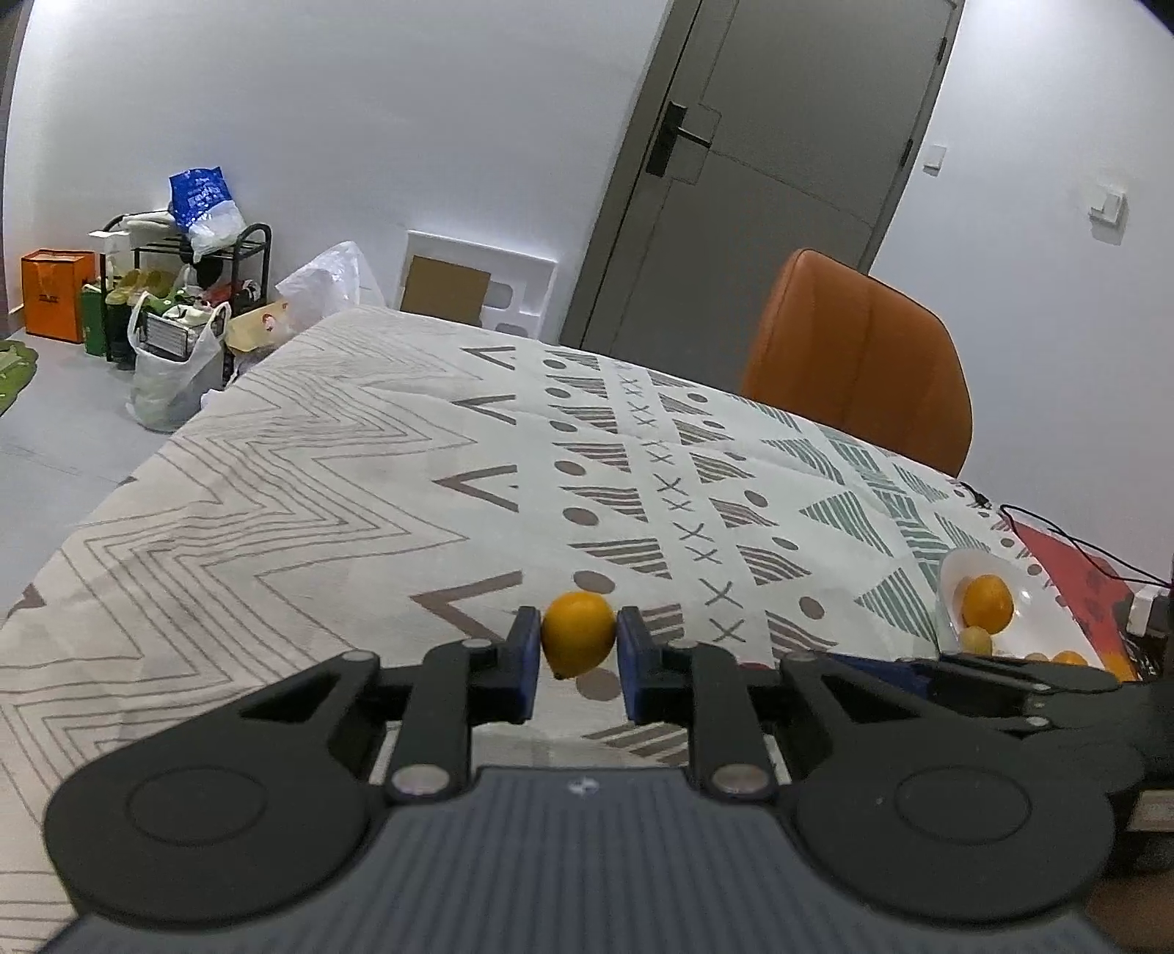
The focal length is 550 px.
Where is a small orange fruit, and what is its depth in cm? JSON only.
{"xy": [579, 631], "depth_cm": 13.8}
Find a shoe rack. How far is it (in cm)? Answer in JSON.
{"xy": [184, 272], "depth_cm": 125.9}
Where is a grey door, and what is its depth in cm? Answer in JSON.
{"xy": [771, 183], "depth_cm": 138.1}
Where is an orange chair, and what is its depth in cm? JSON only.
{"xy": [858, 352], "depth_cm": 74.3}
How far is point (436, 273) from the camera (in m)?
1.477
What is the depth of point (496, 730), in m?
0.170
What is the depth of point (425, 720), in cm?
7.3
